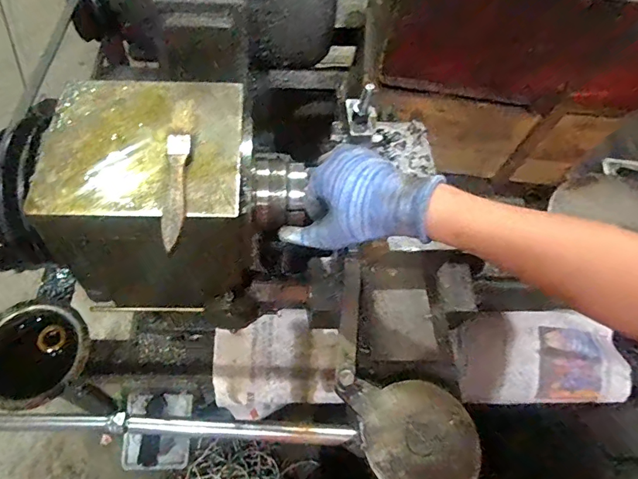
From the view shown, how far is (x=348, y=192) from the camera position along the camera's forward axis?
377 mm

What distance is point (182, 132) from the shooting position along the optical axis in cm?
37.2

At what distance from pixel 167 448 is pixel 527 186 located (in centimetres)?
70.2

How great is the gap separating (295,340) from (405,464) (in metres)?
0.223

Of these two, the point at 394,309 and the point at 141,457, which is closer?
the point at 394,309

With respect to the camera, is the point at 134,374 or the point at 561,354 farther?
the point at 561,354

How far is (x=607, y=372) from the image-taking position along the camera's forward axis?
64.0 cm

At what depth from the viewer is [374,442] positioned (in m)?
0.405

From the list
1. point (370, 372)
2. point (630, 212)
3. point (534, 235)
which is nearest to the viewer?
point (534, 235)

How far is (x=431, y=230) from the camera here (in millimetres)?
368

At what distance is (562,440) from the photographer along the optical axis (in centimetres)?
62.0

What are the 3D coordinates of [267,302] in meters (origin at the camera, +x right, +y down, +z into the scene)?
(-0.062, 0.073, 0.514)

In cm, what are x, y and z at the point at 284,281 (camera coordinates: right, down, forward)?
(-4.3, 4.9, 52.2)

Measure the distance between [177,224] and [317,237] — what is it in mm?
124

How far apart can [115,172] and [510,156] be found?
61.2cm

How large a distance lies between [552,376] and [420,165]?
1.108 feet

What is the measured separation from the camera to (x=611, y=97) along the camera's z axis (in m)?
0.629

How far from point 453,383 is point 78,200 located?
39.3 centimetres

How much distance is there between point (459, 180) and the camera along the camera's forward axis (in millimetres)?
799

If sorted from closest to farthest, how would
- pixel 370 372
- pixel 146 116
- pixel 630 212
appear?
pixel 146 116, pixel 370 372, pixel 630 212

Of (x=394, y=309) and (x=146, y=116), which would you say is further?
(x=394, y=309)

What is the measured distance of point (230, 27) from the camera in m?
0.547

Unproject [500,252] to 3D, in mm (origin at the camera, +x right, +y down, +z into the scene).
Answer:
(137, 10, 363)
